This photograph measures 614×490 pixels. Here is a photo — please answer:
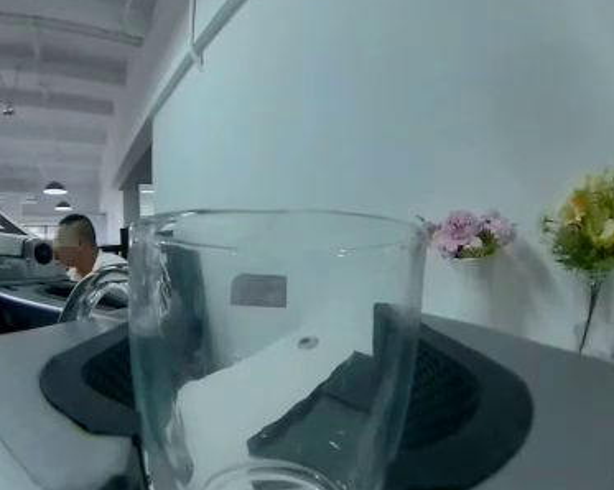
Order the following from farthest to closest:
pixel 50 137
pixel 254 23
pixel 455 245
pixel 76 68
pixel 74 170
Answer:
pixel 74 170 → pixel 50 137 → pixel 76 68 → pixel 254 23 → pixel 455 245

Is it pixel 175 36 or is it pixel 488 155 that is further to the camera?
pixel 175 36

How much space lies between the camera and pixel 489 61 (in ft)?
1.099

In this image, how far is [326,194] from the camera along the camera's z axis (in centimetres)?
65.3

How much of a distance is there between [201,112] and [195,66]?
364 mm

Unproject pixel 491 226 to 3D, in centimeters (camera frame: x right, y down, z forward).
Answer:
(28.1, -1.5, 34.2)

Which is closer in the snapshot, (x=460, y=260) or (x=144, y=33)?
(x=460, y=260)

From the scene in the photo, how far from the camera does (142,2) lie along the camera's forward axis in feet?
4.648

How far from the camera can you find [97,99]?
2946 millimetres

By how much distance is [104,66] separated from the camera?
7.392 ft

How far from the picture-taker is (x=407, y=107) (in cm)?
46.8

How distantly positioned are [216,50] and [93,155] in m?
5.219

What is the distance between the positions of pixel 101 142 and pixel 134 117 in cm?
302.2

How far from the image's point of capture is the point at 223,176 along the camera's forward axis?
998 mm

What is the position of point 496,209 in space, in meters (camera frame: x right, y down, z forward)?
(0.345, -0.047, 0.400)

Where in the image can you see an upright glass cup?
(280, 281)

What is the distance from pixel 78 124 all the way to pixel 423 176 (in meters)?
5.786

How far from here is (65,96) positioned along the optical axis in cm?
249.4
